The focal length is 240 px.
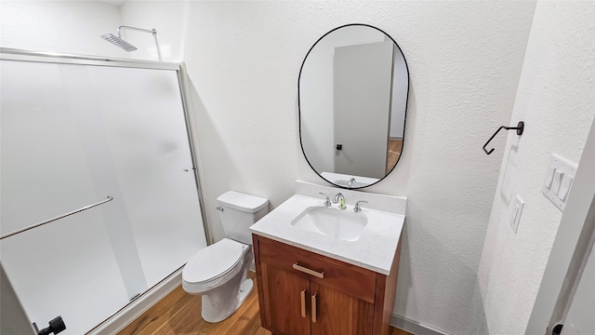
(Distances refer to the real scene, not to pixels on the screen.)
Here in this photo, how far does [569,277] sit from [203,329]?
5.90 ft

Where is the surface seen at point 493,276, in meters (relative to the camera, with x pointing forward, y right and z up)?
(1.04, 0.84, -0.47)

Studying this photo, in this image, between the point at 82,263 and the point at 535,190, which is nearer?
the point at 535,190

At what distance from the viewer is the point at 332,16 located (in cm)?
125

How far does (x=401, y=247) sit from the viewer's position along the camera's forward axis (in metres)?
1.42

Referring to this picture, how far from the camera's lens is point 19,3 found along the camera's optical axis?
159 cm

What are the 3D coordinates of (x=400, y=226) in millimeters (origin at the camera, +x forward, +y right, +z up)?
(1244, 530, -305)

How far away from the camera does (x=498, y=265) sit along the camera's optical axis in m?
0.98

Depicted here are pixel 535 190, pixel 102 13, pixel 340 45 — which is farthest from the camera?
pixel 102 13

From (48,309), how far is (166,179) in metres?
1.06

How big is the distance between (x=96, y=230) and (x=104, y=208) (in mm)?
183

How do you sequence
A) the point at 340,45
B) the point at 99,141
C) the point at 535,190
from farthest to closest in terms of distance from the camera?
the point at 99,141, the point at 340,45, the point at 535,190

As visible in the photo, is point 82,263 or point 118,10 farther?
point 118,10

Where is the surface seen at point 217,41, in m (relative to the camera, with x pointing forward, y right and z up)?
(1.60, -0.53, 0.84)

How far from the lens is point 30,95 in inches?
51.8

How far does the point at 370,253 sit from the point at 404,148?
0.58 metres

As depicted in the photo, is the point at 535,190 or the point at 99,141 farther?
the point at 99,141

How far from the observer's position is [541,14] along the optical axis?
2.72ft

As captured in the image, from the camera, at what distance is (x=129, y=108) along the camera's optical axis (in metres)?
1.65

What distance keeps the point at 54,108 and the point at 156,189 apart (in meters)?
0.77

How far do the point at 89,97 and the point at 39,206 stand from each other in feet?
2.45

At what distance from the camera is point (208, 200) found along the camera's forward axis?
2137 millimetres

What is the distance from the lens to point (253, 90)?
5.17 ft
